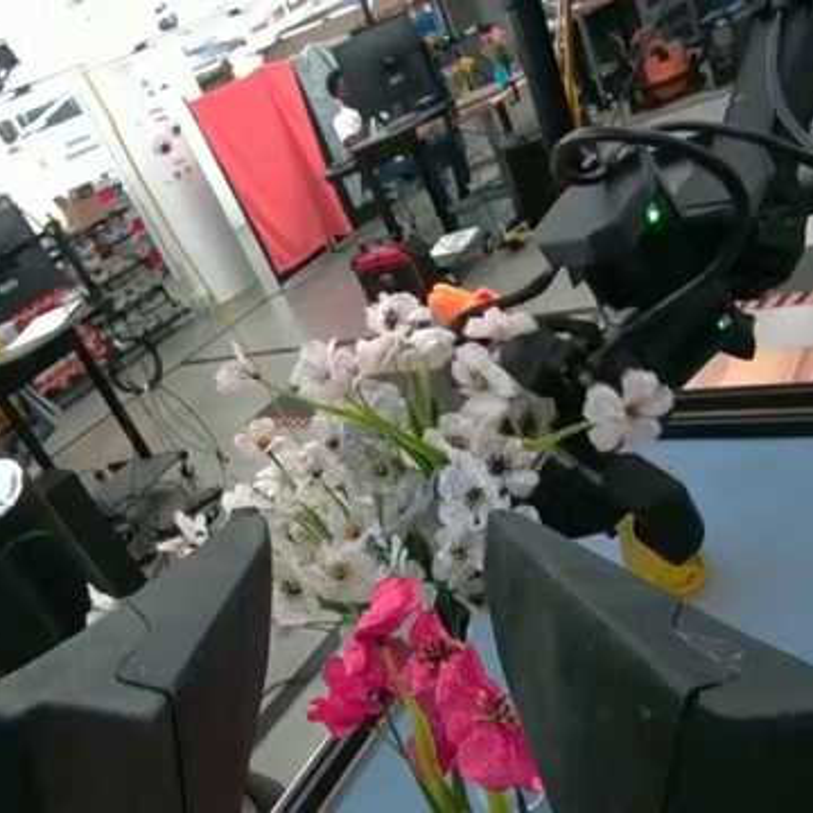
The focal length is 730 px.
Which direction and how far sideways to align the fingertips with the red flowers located at x=432, y=680? 1.0 inches right.
To aim at the red flowers located at x=432, y=680, must I shift up or down in what my camera sees? Down.
How far forward along the gripper's pointing direction does the red flowers located at x=432, y=680 sit relative to the gripper's fingertips? 3.1 inches.
